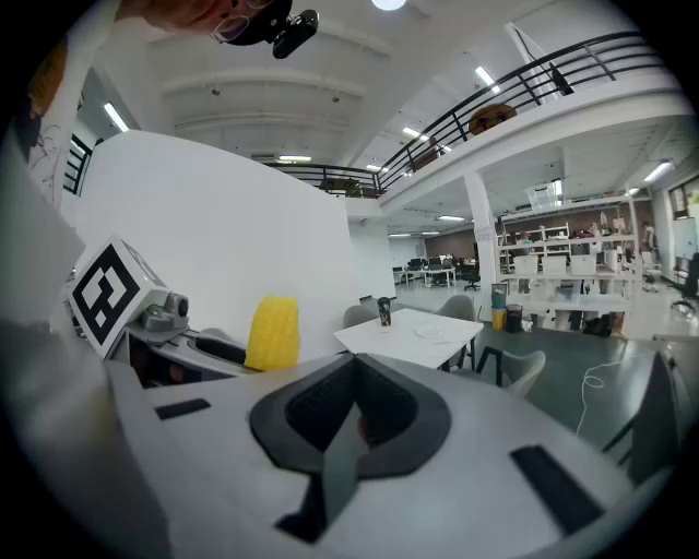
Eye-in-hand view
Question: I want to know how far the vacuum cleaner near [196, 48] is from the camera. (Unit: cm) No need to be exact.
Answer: no vacuum cleaner in this image

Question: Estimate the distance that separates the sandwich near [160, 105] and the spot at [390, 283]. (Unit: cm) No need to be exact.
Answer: not in frame

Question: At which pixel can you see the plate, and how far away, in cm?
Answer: [428, 330], 92 cm

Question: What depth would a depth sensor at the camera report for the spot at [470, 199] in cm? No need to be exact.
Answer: ~208 cm

